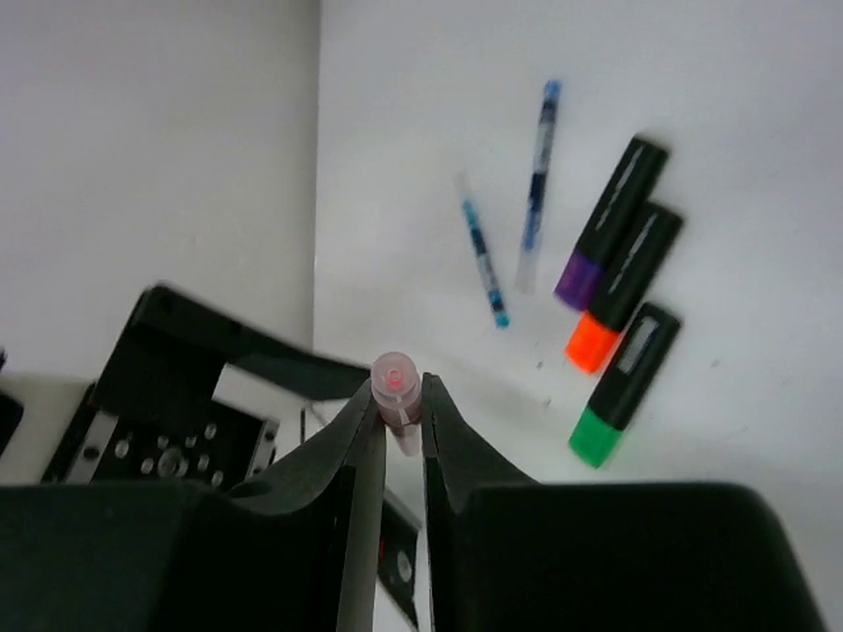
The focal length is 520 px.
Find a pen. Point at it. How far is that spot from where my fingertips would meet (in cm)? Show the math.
Where the fingertips would meet: at (405, 387), depth: about 14.9 cm
Pen: at (524, 275), depth: about 38.1 cm
Forward = object depth - fingertip depth = 38.1 - 14.9 = 23.2 cm
Right of the fingertips: about 7.9 cm
Down from the fingertips: about -5.1 cm
Total distance = sqrt(forward^2 + right^2 + down^2) = sqrt(23.2^2 + 7.9^2 + (-5.1)^2) = 25.0 cm
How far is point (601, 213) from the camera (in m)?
0.299
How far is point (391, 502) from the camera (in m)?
0.588
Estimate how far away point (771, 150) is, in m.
0.230
